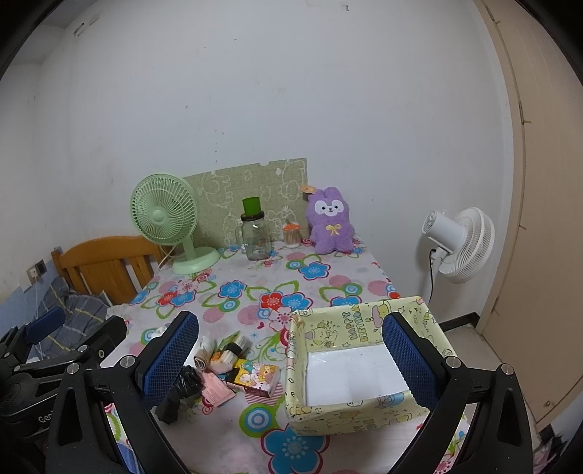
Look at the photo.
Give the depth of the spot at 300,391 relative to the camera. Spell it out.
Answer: twenty-two centimetres
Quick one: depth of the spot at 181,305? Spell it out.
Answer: fifty-one centimetres
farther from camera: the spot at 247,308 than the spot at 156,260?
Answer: no
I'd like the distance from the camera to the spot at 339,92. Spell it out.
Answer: sixty centimetres
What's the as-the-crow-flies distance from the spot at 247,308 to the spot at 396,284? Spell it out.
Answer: seventy-one centimetres
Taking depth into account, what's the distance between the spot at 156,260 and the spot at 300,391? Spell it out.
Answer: eighty-five centimetres
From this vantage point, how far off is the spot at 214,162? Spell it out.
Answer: seventy centimetres
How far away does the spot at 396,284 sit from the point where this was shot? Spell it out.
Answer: ninety centimetres
